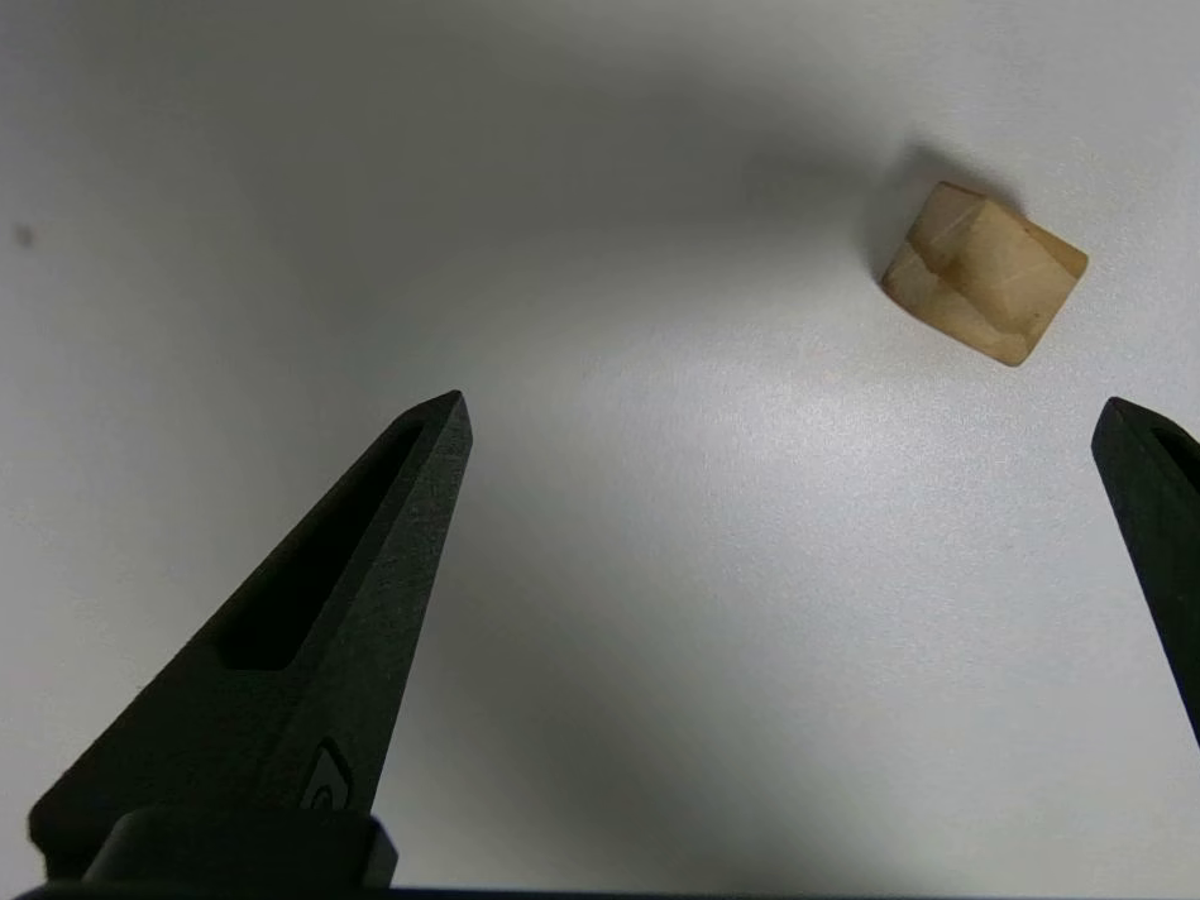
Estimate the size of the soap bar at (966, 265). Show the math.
Real size ≈ 3.4 cm
Edge pixels: (909, 232), (1054, 315)
Apparent size = √((1054 − 909)² + (315 − 232)²) = 167 px
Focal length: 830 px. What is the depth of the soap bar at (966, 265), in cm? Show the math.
Depth = focal length × real size / apparent size = 830 × 3.4 / 167 = 16.9 cm
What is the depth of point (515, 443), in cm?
18.9
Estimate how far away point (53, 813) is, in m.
0.064
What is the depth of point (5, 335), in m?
0.166
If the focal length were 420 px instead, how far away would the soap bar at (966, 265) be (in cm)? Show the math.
Depth = focal length × real size / apparent size = 420 × 3.4 / 167 = 8.6 cm
